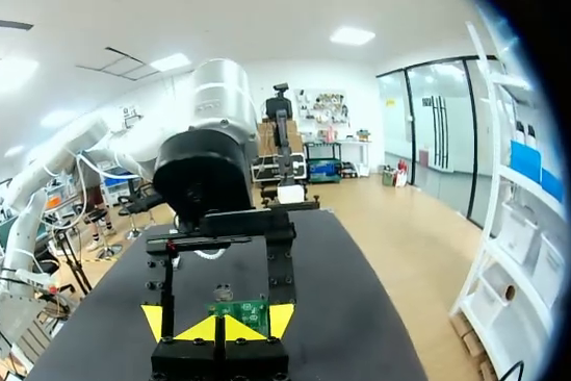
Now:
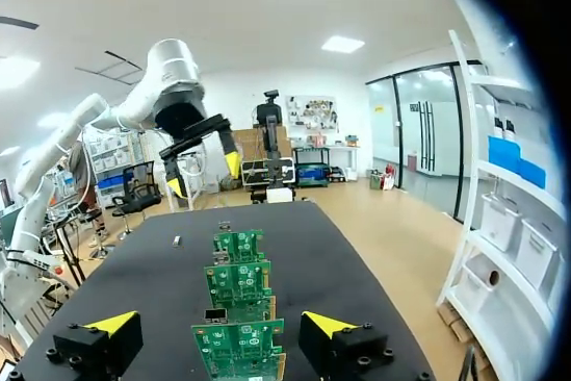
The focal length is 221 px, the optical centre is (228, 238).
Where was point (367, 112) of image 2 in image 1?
[378, 106]
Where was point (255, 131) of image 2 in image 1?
[264, 126]
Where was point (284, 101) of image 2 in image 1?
[294, 94]
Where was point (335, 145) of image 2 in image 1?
[346, 139]
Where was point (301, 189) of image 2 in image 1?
[312, 186]
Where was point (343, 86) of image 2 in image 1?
[354, 79]
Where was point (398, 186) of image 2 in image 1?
[411, 183]
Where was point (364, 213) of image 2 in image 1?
[377, 212]
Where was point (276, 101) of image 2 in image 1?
[285, 95]
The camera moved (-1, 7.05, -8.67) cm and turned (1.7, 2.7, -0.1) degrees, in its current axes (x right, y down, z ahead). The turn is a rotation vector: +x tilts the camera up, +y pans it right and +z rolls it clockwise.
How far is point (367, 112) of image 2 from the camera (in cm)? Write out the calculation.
Match in image 1: (378, 106)
Lens distortion: too large to triangulate
Depth by eye ≈ 336.2 cm
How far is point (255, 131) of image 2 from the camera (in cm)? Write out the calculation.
Match in image 1: (264, 126)
Lens distortion: too large to triangulate
Depth by eye ≈ 336.9 cm
